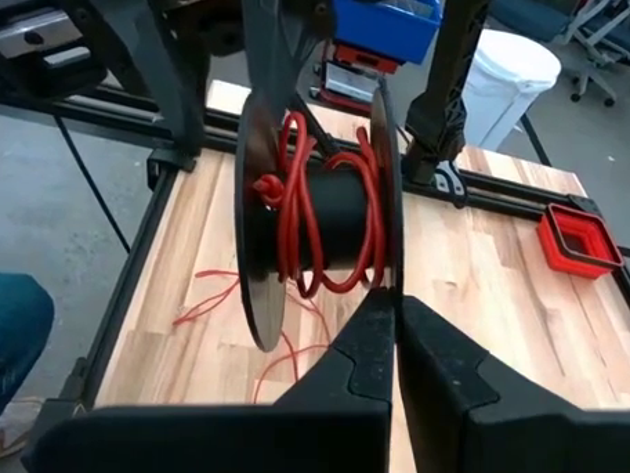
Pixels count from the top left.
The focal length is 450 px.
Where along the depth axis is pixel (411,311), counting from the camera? I'd say 0.089m.
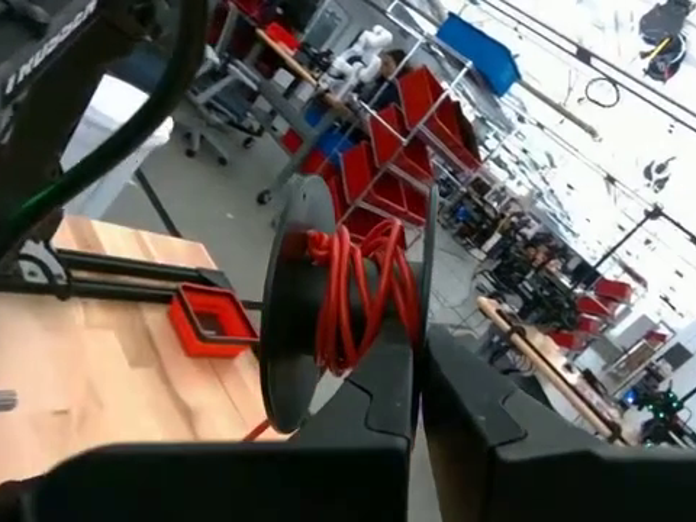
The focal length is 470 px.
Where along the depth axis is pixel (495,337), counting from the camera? I'd say 2.702m.
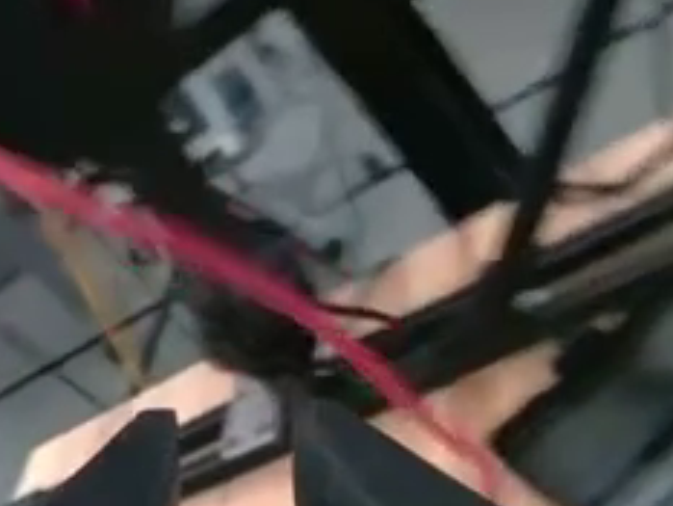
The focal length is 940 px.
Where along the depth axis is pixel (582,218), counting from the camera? I'd say 0.711m.
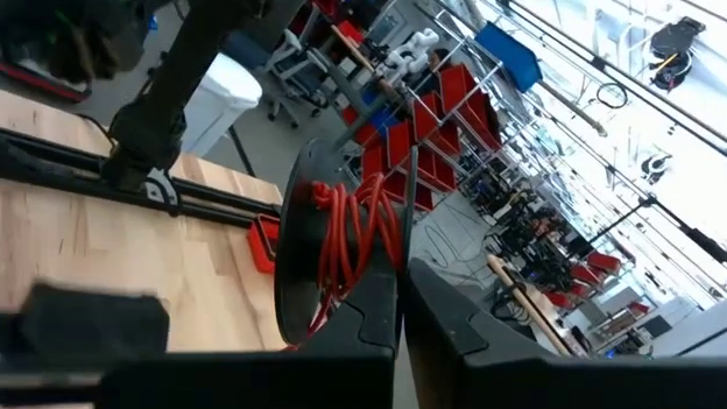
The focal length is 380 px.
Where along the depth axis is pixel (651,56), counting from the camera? I'd say 3.450m.
